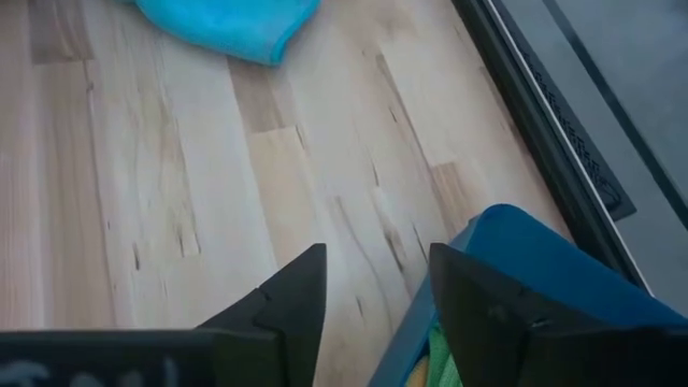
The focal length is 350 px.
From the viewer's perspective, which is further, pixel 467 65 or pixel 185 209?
pixel 467 65

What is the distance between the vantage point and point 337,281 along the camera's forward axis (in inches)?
9.09

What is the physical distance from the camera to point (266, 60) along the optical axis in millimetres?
264

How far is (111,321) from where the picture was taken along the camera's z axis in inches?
7.86

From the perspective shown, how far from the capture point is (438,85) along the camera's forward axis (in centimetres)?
30.5

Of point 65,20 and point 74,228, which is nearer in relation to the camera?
point 74,228

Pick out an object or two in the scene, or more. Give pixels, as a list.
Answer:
- teal bin [527,258]

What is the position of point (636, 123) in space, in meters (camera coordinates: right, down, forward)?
(1.235, -0.304, 1.467)

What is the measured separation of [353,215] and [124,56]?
209 mm

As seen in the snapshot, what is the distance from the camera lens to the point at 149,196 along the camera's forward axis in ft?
0.749

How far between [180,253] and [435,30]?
29.0 centimetres

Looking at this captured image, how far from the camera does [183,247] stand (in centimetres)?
22.1

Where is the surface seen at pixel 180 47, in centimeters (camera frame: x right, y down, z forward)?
(-13.0, -11.5, 27.2)

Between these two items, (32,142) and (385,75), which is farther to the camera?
(385,75)

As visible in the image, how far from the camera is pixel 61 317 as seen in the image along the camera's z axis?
0.196m

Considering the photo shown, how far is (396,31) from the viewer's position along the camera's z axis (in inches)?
12.52

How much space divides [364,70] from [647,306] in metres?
0.253

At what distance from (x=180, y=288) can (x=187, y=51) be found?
0.182m
